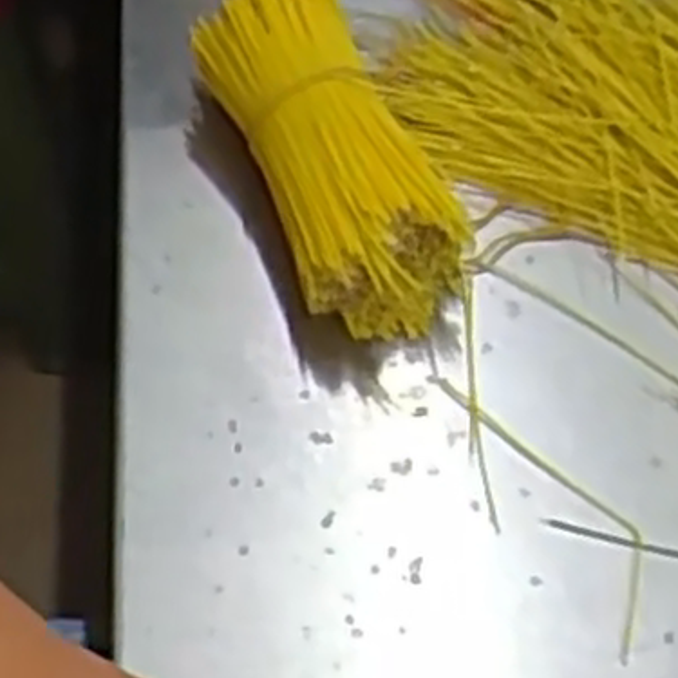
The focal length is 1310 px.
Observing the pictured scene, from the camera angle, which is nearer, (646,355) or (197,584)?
(197,584)

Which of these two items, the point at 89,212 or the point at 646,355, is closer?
the point at 646,355

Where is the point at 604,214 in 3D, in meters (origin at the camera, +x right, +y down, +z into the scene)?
(0.075, -0.036, 0.378)

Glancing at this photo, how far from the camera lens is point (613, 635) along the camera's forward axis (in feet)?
1.060

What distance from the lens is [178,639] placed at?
1.043ft

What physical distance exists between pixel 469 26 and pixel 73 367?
89.5 cm

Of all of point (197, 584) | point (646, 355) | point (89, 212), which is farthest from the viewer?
point (89, 212)

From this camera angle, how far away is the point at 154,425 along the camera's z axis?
35.1 centimetres

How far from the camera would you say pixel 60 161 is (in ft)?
4.000

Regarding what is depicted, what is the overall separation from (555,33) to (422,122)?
50mm

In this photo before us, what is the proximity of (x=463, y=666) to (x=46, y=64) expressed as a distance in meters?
0.932

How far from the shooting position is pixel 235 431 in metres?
0.346

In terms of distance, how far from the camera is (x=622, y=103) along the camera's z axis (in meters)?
0.386

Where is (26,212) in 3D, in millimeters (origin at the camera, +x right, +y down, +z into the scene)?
(-311, -125, 1277)

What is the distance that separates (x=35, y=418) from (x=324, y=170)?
0.963 metres

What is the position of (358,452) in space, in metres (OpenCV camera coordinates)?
(0.005, 0.029, 0.345)

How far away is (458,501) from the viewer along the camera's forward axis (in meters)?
0.339

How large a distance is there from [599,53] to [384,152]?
0.090m

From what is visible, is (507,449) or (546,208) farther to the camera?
(546,208)

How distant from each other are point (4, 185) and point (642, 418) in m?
1.017

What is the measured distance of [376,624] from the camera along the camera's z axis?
0.322m

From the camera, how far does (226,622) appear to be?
12.66 inches

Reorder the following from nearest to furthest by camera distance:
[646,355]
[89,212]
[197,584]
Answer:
[197,584]
[646,355]
[89,212]
